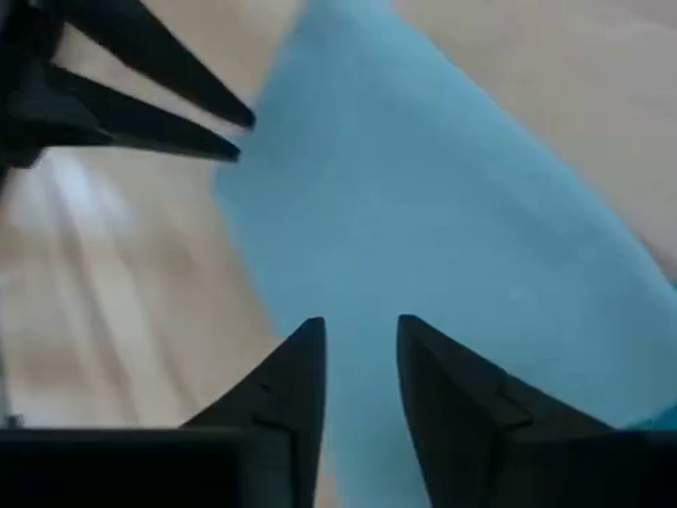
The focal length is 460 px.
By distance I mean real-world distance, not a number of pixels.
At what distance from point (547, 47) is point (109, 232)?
0.964 feet

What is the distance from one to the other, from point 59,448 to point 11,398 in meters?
0.48

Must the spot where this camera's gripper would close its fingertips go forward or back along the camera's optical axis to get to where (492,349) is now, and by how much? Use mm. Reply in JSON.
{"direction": "forward", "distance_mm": 35}

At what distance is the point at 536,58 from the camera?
151mm

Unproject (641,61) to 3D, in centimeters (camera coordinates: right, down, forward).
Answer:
(8.5, -5.4, 13.3)

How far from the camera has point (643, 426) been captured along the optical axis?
117mm

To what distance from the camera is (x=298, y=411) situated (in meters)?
0.06

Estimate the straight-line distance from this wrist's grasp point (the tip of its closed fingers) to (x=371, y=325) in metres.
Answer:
0.07

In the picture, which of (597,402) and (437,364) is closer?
(437,364)

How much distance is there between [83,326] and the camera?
0.33 metres

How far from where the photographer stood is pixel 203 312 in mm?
239

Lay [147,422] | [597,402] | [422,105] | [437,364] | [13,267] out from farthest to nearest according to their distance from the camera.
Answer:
[13,267] > [147,422] > [422,105] > [597,402] > [437,364]

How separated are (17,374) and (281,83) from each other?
1.230ft

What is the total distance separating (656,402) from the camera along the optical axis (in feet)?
0.38

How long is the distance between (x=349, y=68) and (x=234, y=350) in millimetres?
141

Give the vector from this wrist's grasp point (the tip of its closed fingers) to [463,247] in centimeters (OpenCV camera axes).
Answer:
(3.7, -2.2, 4.7)

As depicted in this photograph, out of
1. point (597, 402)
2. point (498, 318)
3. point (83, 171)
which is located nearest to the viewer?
point (597, 402)

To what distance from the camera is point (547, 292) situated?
13.8 cm

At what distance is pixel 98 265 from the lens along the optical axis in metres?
0.33

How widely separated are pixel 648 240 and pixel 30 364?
450 mm

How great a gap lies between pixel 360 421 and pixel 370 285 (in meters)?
0.05

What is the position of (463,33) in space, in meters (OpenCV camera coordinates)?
(0.045, -0.080, 0.168)

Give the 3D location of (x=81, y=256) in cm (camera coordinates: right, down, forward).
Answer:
(-20.1, 0.2, 34.4)

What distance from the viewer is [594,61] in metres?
0.14

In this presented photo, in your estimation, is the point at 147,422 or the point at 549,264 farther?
the point at 147,422

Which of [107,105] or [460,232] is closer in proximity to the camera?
[107,105]

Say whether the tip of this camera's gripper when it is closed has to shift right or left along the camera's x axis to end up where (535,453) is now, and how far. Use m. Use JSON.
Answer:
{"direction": "right", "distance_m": 0.017}
